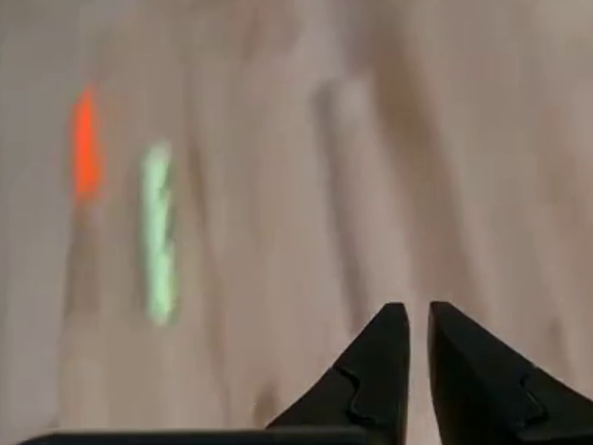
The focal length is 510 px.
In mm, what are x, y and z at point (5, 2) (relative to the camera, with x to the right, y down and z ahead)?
(-262, -201, 509)

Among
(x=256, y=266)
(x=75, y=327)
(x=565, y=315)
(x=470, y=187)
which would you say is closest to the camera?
(x=565, y=315)

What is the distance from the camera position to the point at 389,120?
357 millimetres

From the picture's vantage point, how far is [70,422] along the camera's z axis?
1.260ft

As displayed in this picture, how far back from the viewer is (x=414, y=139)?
348 mm

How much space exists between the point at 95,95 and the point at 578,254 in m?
0.39

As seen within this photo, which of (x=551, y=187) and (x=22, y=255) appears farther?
(x=22, y=255)

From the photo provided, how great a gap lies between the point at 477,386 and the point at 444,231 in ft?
0.89

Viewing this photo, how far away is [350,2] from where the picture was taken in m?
0.39

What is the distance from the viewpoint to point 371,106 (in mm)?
364

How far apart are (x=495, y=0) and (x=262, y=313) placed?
280mm

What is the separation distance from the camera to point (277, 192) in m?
0.37

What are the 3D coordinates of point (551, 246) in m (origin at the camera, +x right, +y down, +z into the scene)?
(0.162, 0.015, 0.300)

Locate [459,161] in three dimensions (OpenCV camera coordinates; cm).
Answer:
(11.2, -4.2, 33.3)

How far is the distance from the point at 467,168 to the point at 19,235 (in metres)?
0.35

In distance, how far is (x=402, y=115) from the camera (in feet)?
1.16

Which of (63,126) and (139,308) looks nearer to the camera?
(139,308)

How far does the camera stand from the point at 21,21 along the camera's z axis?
49.7cm

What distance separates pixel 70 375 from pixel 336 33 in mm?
322

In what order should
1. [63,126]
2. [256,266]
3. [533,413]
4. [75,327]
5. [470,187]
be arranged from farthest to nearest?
[63,126] > [75,327] > [256,266] > [470,187] > [533,413]

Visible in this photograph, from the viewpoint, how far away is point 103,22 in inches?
18.34

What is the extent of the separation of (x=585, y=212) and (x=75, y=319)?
1.219ft

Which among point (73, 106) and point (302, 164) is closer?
point (302, 164)
